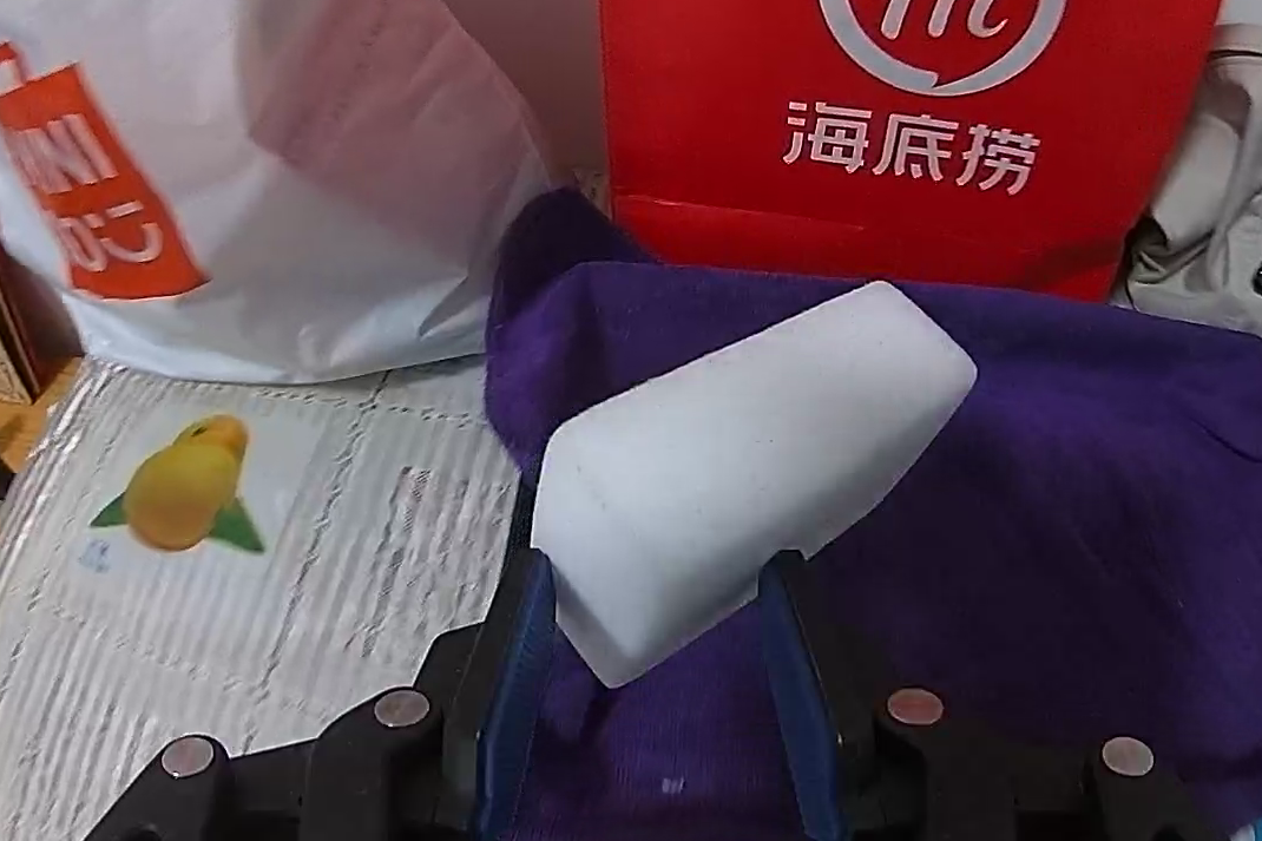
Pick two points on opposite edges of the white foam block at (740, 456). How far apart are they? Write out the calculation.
Actual size: about 3.8 cm
Endpoints: (679, 368), (811, 558)
Apparent size = sqrt((811 - 679)^2 + (558 - 368)^2) = 231 px
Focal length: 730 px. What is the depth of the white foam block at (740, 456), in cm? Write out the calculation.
Distance = focal length * actual size / apparent size = 730 * 3.8 / 231 = 12.0 cm
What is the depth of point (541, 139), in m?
0.279
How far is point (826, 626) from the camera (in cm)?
8.9
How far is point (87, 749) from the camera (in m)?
0.174
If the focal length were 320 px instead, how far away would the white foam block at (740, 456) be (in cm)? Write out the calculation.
Distance = focal length * actual size / apparent size = 320 * 3.8 / 231 = 5.3 cm
